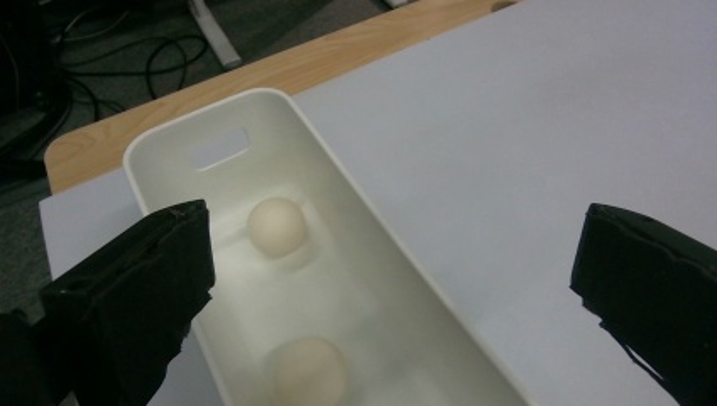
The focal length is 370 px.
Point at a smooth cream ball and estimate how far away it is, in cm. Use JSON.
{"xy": [278, 222], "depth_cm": 24.2}
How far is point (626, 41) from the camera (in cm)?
40.0
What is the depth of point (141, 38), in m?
1.481
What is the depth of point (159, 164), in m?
0.220
